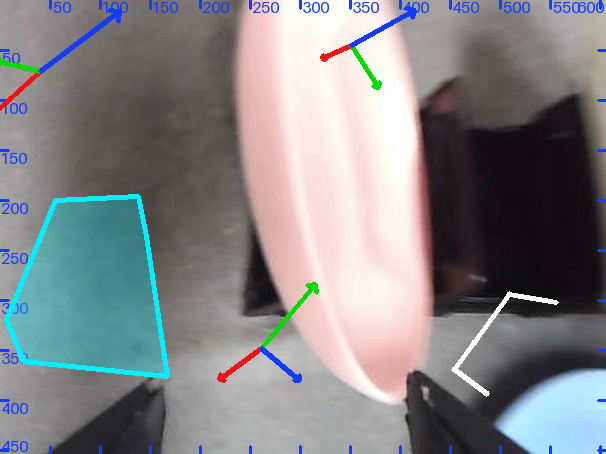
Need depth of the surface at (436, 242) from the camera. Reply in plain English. From where the picture was taken, the surface at (436, 242) is about 32.4cm away.
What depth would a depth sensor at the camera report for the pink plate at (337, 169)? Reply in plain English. The distance from the camera to the pink plate at (337, 169) is 29.2cm.
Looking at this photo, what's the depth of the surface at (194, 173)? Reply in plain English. The photo places the surface at (194, 173) at a depth of 32.5cm.
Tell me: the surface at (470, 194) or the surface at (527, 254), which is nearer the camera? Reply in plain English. Between the surface at (470, 194) and the surface at (527, 254), the one more in the foreground is the surface at (470, 194).
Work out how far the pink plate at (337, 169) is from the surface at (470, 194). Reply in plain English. In the real scene, the pink plate at (337, 169) and the surface at (470, 194) are separated by 6.5cm, point to point.
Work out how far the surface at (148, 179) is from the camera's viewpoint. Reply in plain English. In this image, the depth of the surface at (148, 179) is roughly 31.6cm.
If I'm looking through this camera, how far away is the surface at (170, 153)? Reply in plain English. The z-distance from the camera to the surface at (170, 153) is 32.3cm.
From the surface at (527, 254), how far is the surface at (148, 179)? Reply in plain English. Straight-line distance, the surface at (527, 254) to the surface at (148, 179): 22.8cm.
